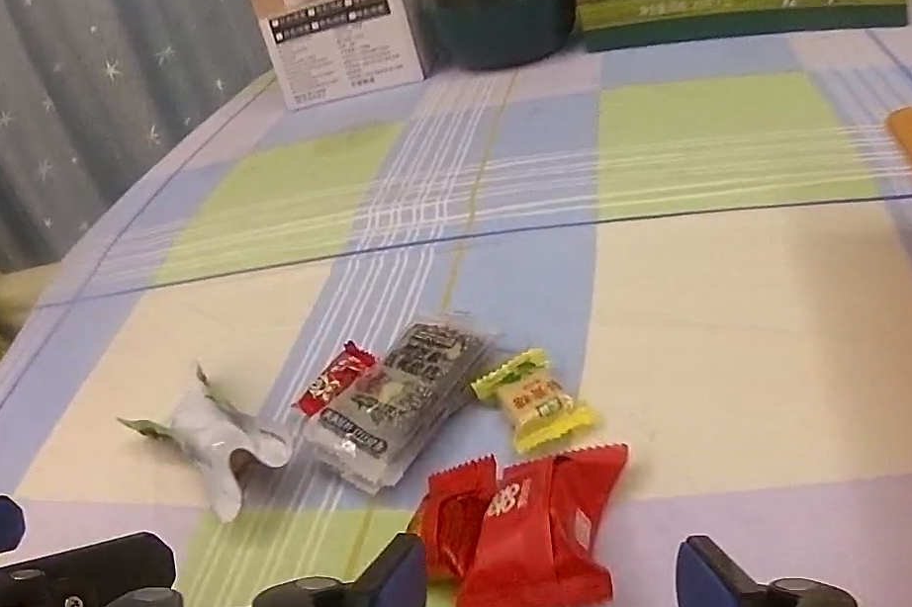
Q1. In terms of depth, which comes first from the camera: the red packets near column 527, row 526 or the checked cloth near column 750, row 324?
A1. red packets

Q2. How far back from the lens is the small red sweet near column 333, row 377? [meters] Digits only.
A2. 0.297

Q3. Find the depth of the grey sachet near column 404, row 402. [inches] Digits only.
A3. 10.7

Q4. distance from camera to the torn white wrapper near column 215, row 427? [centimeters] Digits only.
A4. 28.0

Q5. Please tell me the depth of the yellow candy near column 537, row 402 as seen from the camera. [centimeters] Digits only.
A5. 27.1

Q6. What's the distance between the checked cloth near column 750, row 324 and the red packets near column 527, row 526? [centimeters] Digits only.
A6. 13.6

